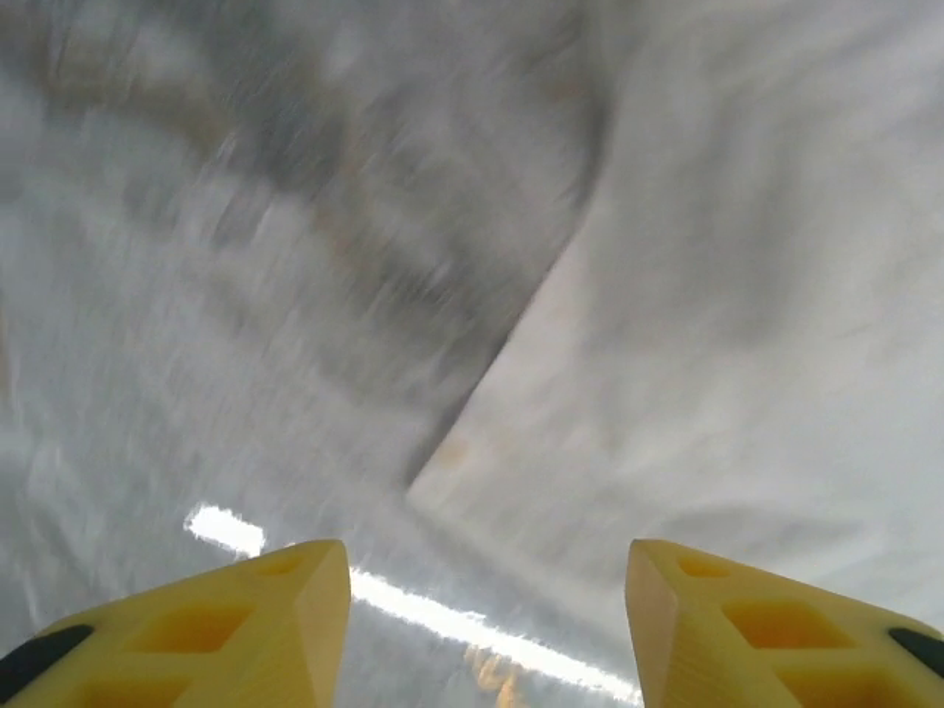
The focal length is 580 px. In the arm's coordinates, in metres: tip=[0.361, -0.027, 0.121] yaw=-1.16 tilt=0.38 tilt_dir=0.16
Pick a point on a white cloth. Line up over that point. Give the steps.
White cloth: at (716, 382)
Going straight down, the gripper lands at: (457, 434)
Error right in the image ≈ 0.090 m
Error up in the image ≈ 0.015 m
Image right, in the arm's axes = (cos(yaw), sin(yaw)) = (cos(-1.16), sin(-1.16)) = (0.399, -0.917)
Image up, in the arm's axes = (-sin(yaw), cos(yaw)) = (0.917, 0.399)
Move = error right · image right + error up · image up = 0.090 · (0.399, -0.917) + 0.015 · (0.917, 0.399) = (0.050, -0.077) m
Goal = tip + move = (0.361, -0.027) + (0.050, -0.077) = (0.411, -0.104) m
Length of the move = √(0.050² + (-0.077)²) = 0.092 m
Lined up already (within 0.02 m)? 0.092 ≥ 0.02, so no
